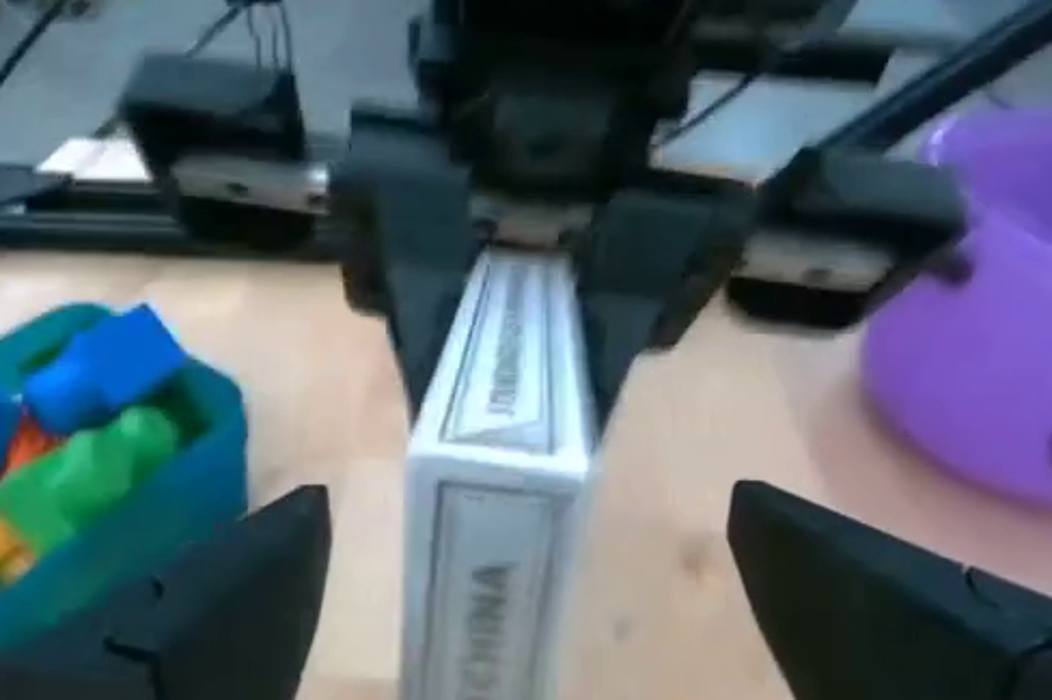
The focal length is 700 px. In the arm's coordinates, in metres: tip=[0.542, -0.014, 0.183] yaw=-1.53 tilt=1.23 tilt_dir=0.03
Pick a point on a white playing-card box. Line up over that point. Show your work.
White playing-card box: at (494, 453)
Spot straight below the gripper: (525, 505)
Error right in the image ≈ -0.007 m
Error up in the image ≈ -0.019 m, ignoring height (the point only appears above the landing spot because of the viewpoint)
Image right, in the arm's axes = (cos(yaw), sin(yaw)) = (cos(-1.53), sin(-1.53)) = (0.041, -0.999)
Image up, in the arm's axes = (-sin(yaw), cos(yaw)) = (0.999, 0.041)
Move = error right · image right + error up · image up = -0.007 · (0.041, -0.999) + (-0.019) · (0.999, 0.041) = (-0.019, 0.006) m
Goal = tip + move = (0.542, -0.014) + (-0.019, 0.006) = (0.523, -0.008) m
Distance to move = √((-0.019)² + 0.006²) = 0.01992 m
Lined up before the move (within 0.02 m)? 0.01992 < 0.02, so yes
